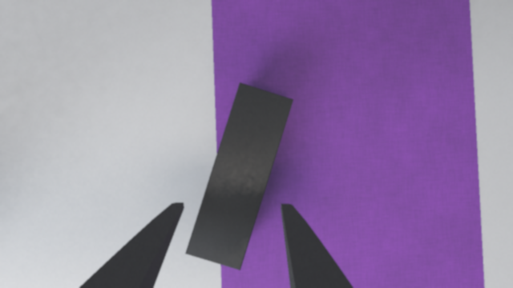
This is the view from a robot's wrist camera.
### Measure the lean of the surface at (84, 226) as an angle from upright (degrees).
90

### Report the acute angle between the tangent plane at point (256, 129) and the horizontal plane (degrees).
0

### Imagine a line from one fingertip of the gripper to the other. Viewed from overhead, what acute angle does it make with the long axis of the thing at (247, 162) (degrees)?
73

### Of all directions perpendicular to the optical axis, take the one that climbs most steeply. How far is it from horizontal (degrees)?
2

